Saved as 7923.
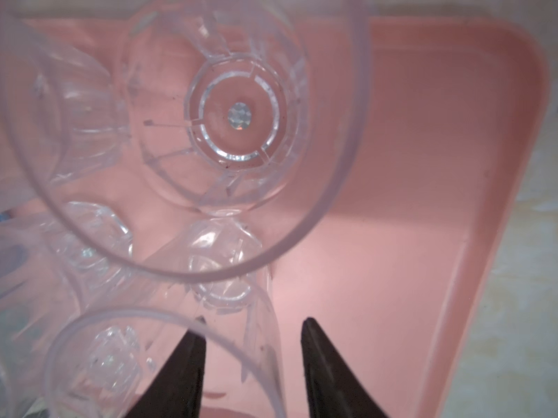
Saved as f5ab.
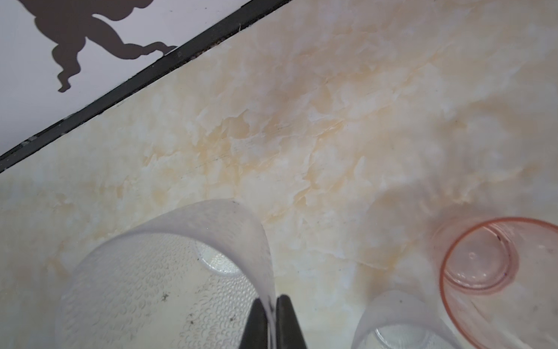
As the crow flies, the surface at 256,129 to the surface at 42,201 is 408 millimetres.
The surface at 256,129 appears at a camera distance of 277 millimetres.
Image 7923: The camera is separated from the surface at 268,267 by 159 millimetres.
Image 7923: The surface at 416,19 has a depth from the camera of 120 millimetres.
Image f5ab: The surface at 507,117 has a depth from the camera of 202 millimetres.
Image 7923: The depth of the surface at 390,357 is 176 millimetres.
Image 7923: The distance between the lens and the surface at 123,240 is 155 millimetres.
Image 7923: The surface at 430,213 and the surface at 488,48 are 78 millimetres apart.
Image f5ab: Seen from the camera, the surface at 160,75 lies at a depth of 343 millimetres.
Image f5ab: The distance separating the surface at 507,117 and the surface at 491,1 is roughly 91 millimetres.
